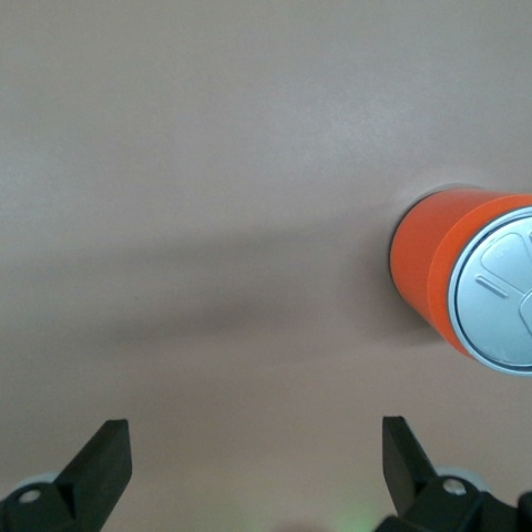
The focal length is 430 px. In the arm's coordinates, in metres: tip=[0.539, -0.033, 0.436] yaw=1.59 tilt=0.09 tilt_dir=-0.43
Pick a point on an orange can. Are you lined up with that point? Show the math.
Orange can: pixel (510, 288)
Where the gripper would land: (286, 248)
Offset right in the image ~ 0.212 m
Offset up in the image ~ -0.007 m
Image right, in the arm's axes = (cos(yaw), sin(yaw)) = (cos(1.59), sin(1.59)) = (-0.019, 1.000)
Image up, in the arm's axes = (-sin(yaw), cos(yaw)) = (-1.000, -0.019)
Move = offset right * image right + offset up * image up = 0.212 * (-0.019, 1.000) + (-0.007) * (-1.000, -0.019) = (0.003, 0.212) m
Target = tip + move = (0.539, -0.033) + (0.003, 0.212) = (0.542, 0.179) m
Length of the move = sqrt(0.003**2 + 0.212**2) = 0.212 m
Lined up (within 0.02 m)? 0.212 >= 0.02, so no
